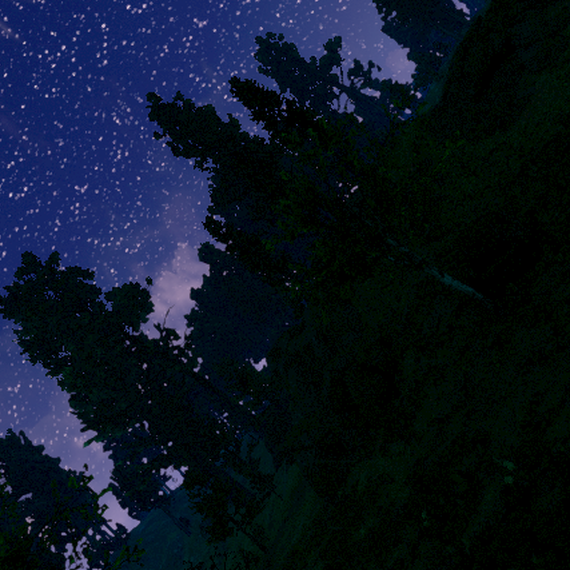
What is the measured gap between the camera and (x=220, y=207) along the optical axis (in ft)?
240

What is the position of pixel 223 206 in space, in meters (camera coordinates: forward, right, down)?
(73.46, -10.42, -13.58)

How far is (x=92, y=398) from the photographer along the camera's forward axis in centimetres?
7466

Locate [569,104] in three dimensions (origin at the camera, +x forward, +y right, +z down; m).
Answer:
(20.97, 14.54, -9.26)

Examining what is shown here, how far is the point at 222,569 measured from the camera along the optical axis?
69.7 m

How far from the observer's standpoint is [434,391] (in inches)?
762

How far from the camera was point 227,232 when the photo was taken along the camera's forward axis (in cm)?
5166

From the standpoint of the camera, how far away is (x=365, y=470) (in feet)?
85.0

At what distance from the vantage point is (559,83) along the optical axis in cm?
2218

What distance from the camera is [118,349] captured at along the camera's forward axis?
79.1 meters

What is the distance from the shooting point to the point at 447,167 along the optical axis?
94.0ft
